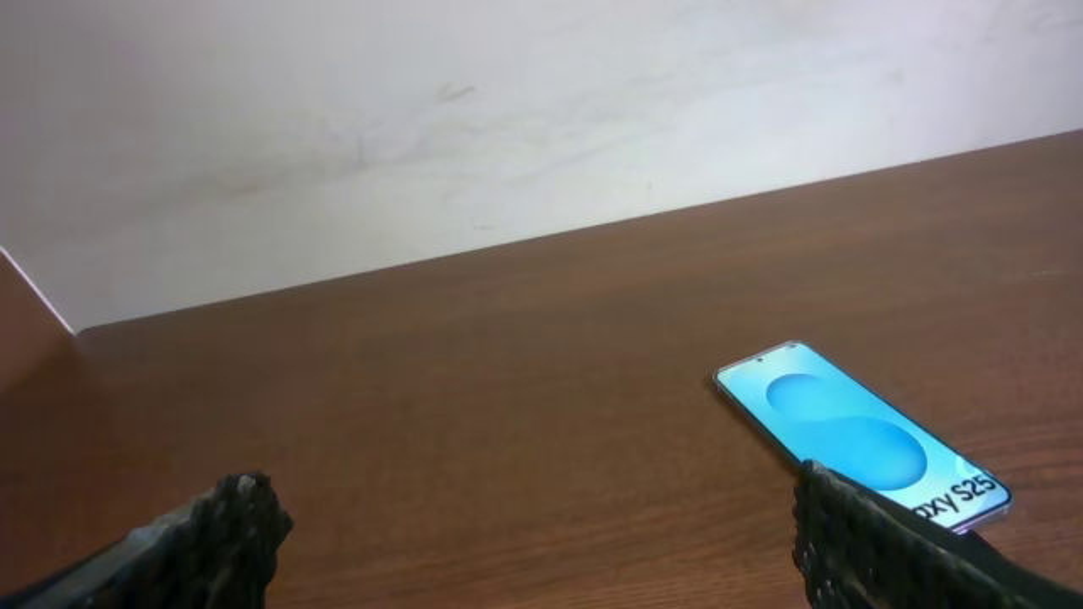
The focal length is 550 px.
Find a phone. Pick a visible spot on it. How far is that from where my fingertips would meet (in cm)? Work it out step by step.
Where the fingertips would meet: pixel (537, 500), depth ~ 9.5 cm
Phone: pixel (830, 422), depth ~ 30.9 cm
Forward = object depth - fingertip depth = 30.9 - 9.5 = 21.4 cm
Right of the fingertips ~ 16.3 cm
Down from the fingertips ~ 3.2 cm
Total distance = sqrt(forward**2 + right**2 + down**2) = sqrt(21.4**2 + 16.3**2 + 3.2**2) = 27.1 cm
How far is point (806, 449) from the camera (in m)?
0.297
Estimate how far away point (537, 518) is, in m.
0.300
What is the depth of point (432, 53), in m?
0.528
